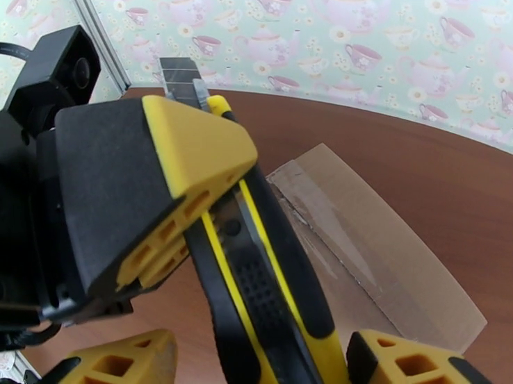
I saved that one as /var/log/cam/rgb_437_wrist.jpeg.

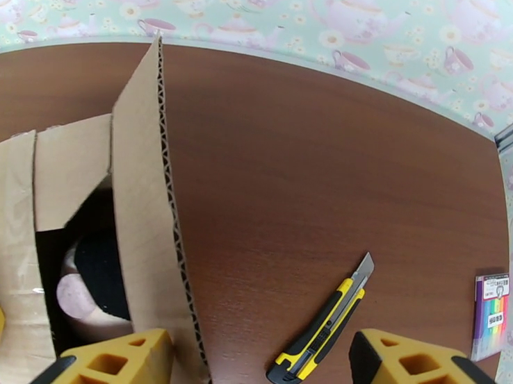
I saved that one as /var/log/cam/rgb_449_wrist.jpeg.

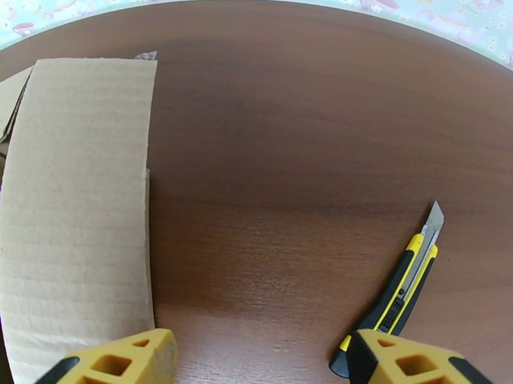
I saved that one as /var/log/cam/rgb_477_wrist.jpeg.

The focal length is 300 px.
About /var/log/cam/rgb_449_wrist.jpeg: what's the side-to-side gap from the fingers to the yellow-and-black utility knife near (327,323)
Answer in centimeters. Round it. right 6 centimeters
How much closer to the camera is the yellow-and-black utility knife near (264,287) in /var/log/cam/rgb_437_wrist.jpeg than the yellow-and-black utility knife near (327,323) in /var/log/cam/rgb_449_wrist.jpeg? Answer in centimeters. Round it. 20 centimeters
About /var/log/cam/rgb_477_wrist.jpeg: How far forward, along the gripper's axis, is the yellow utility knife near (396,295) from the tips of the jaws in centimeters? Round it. ~10 centimeters
